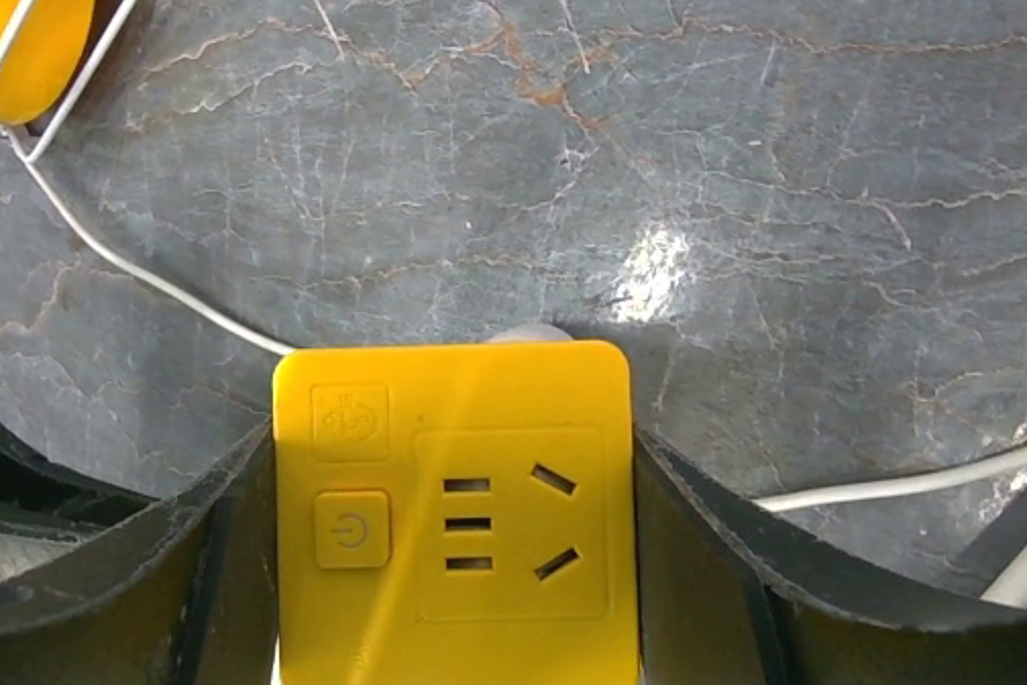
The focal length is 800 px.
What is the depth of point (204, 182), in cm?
30.4
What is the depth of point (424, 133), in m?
0.255
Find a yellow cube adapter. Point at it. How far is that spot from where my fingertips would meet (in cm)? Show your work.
Where the fingertips would meet: at (460, 446), depth ≈ 14.9 cm
Yellow cube adapter: at (455, 480), depth ≈ 12.8 cm
Ahead = object depth − fingertip depth = 12.8 − 14.9 = -2.1 cm
Right of the fingertips ≈ -0.1 cm
Down from the fingertips ≈ 0.3 cm
Total distance = √(ahead² + right² + down²) = √((-2.1)² + (-0.1)² + 0.3²) = 2.1 cm
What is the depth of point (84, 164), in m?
0.339
